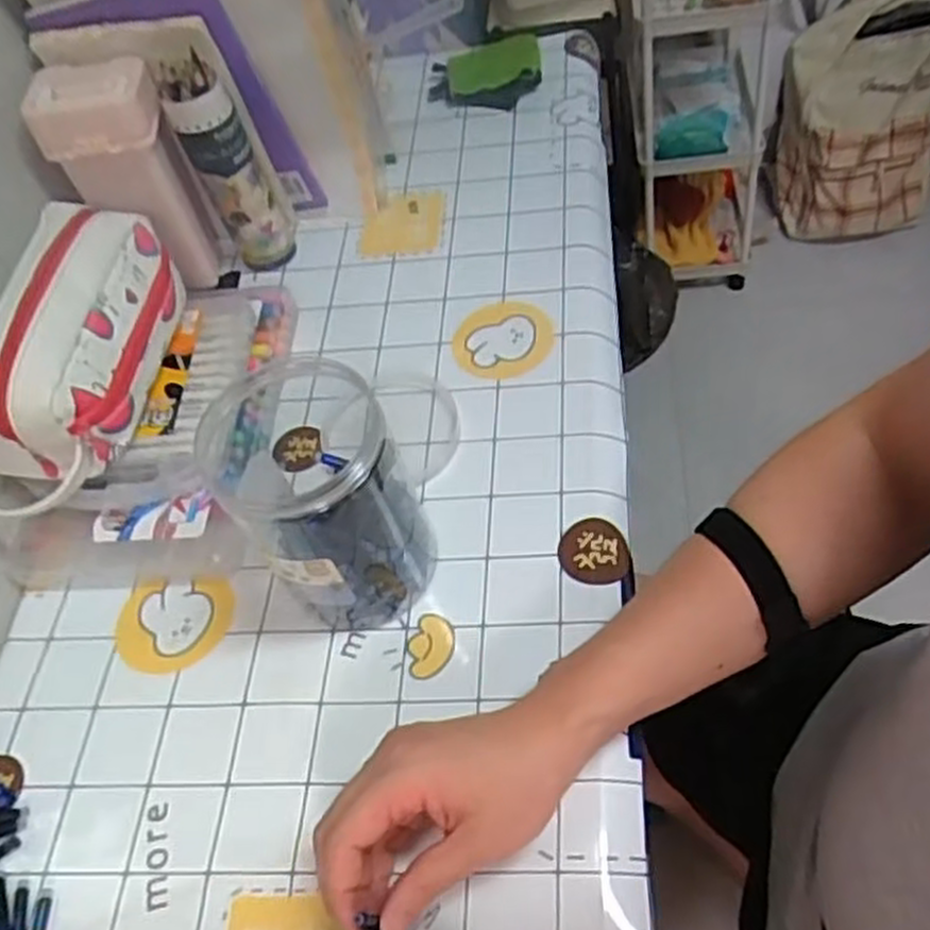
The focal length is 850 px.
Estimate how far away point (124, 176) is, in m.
0.636
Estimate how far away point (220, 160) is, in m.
0.657
